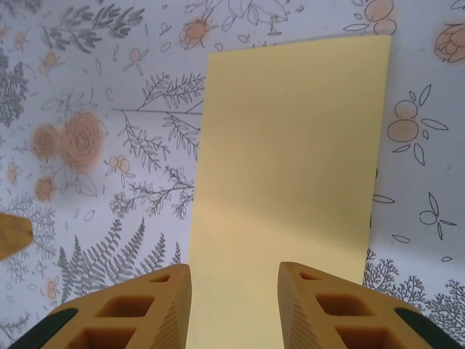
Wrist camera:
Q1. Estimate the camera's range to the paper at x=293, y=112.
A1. 155 millimetres

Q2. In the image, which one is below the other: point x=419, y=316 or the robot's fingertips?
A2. Point x=419, y=316

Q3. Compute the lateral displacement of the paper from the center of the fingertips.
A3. Right: 32 millimetres

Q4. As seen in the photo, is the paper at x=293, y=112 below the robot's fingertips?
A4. No

